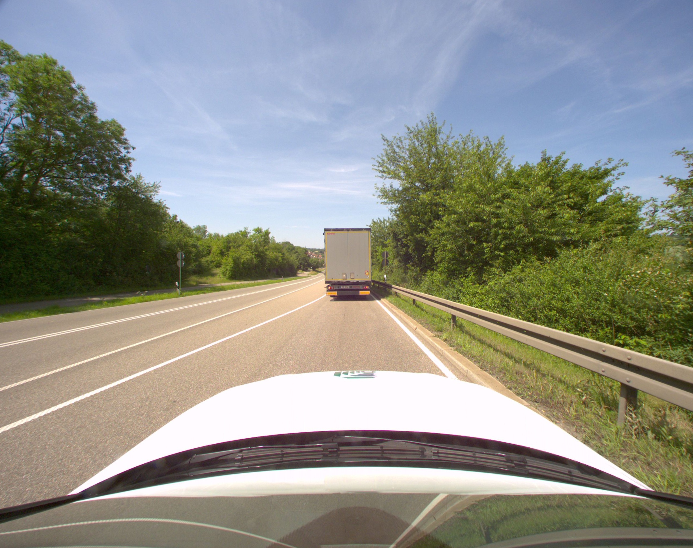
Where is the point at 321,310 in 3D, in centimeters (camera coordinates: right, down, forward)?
(-128, 157, 1097)

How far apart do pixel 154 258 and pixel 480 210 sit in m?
38.9

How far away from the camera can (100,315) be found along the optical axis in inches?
402

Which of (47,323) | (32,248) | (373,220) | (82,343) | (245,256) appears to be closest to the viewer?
(82,343)

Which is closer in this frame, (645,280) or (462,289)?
(645,280)

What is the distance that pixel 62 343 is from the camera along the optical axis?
598 centimetres

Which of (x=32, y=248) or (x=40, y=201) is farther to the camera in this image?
(x=40, y=201)

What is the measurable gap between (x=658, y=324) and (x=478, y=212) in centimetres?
677

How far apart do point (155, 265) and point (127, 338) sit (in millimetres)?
29730

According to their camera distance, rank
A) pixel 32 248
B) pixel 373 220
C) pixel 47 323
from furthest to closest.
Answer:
pixel 373 220 > pixel 32 248 > pixel 47 323

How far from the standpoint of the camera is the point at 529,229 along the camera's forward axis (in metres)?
9.39

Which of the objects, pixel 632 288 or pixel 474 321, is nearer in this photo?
pixel 474 321

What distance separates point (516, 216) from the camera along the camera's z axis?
880 centimetres

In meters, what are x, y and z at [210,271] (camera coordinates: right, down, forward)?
(-33.36, -0.22, 61.44)

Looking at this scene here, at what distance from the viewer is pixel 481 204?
893cm

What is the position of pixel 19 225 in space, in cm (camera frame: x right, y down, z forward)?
(-2507, -348, 1960)

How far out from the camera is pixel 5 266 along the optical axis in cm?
1600

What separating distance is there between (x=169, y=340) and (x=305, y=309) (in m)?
5.47

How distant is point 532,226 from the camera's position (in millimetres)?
8427

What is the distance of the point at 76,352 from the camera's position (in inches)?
204

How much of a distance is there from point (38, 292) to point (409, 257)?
25.8 m

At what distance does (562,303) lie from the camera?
600 centimetres

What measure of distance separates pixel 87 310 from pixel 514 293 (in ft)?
57.0
